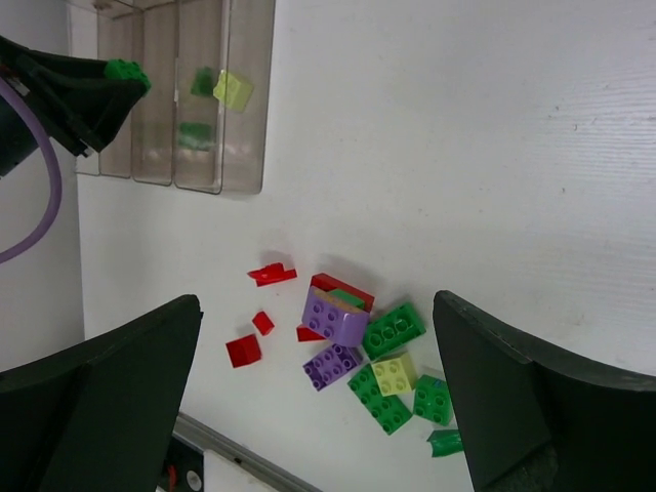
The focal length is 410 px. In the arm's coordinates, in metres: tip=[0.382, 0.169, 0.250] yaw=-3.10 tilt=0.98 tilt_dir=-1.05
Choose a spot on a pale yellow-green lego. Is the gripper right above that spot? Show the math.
Pale yellow-green lego: at (395, 373)
Spot straight below the gripper: (476, 259)
Offset right in the picture ≈ -0.066 m
Offset up in the picture ≈ -0.102 m
Picture right, in the arm's axes = (cos(yaw), sin(yaw)) = (cos(-3.10), sin(-3.10)) = (-0.999, -0.042)
Picture up, in the arm's axes = (-sin(yaw), cos(yaw)) = (0.042, -0.999)
Move = offset right × picture right + offset up × picture up = -0.066 × (-0.999, -0.042) + (-0.102) × (0.042, -0.999) = (0.062, 0.105) m
New position = tip + move = (0.382, 0.169) + (0.062, 0.105) = (0.444, 0.274) m
Length of the move = √(0.062² + 0.105²) = 0.122 m
Lined up (within 0.02 m)? 0.122 ≥ 0.02, so no
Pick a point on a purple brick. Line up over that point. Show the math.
Purple brick: at (329, 317)
Spot straight below the gripper: (476, 259)
Offset right in the picture ≈ -0.109 m
Offset up in the picture ≈ -0.050 m
Picture right, in the arm's axes = (cos(yaw), sin(yaw)) = (cos(-3.10), sin(-3.10)) = (-0.999, -0.042)
Picture up, in the arm's axes = (-sin(yaw), cos(yaw)) = (0.042, -0.999)
Move = offset right × picture right + offset up × picture up = -0.109 × (-0.999, -0.042) + (-0.050) × (0.042, -0.999) = (0.107, 0.055) m
New position = tip + move = (0.382, 0.169) + (0.107, 0.055) = (0.489, 0.224) m
Length of the move = √(0.107² + 0.055²) = 0.120 m
Lined up already (within 0.02 m)? 0.120 ≥ 0.02, so no
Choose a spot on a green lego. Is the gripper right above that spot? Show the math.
Green lego: at (387, 410)
Spot straight below the gripper: (476, 259)
Offset right in the picture ≈ -0.080 m
Offset up in the picture ≈ -0.146 m
Picture right, in the arm's axes = (cos(yaw), sin(yaw)) = (cos(-3.10), sin(-3.10)) = (-0.999, -0.042)
Picture up, in the arm's axes = (-sin(yaw), cos(yaw)) = (0.042, -0.999)
Move = offset right × picture right + offset up × picture up = -0.080 × (-0.999, -0.042) + (-0.146) × (0.042, -0.999) = (0.074, 0.149) m
New position = tip + move = (0.382, 0.169) + (0.074, 0.149) = (0.456, 0.318) m
Length of the move = √(0.074² + 0.149²) = 0.166 m
Lined up (within 0.02 m)? 0.166 ≥ 0.02, so no
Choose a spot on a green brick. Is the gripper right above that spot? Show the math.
Green brick: at (434, 407)
Spot straight below the gripper: (476, 259)
Offset right in the picture ≈ -0.032 m
Offset up in the picture ≈ -0.127 m
Picture right, in the arm's axes = (cos(yaw), sin(yaw)) = (cos(-3.10), sin(-3.10)) = (-0.999, -0.042)
Picture up, in the arm's axes = (-sin(yaw), cos(yaw)) = (0.042, -0.999)
Move = offset right × picture right + offset up × picture up = -0.032 × (-0.999, -0.042) + (-0.127) × (0.042, -0.999) = (0.027, 0.128) m
New position = tip + move = (0.382, 0.169) + (0.027, 0.128) = (0.409, 0.297) m
Length of the move = √(0.027² + 0.128²) = 0.131 m
Lined up (within 0.02 m)? 0.131 ≥ 0.02, so no
